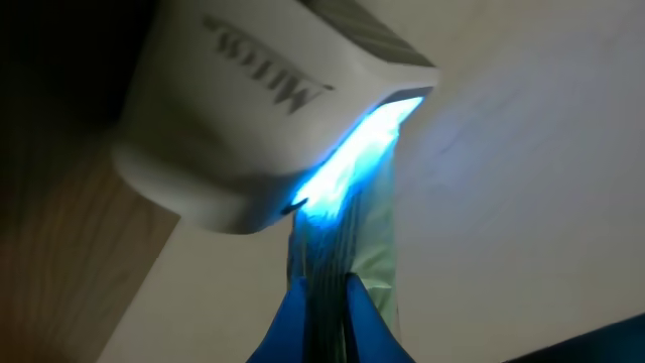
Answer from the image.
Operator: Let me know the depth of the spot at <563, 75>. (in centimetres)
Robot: 18.1 cm
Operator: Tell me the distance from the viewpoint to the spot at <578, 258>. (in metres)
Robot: 0.236 m
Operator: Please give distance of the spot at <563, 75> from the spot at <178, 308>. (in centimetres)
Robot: 42.0 cm
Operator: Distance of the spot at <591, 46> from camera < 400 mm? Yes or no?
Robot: Yes
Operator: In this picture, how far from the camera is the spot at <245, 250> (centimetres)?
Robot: 31.0 cm
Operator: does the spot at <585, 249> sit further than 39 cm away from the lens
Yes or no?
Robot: No
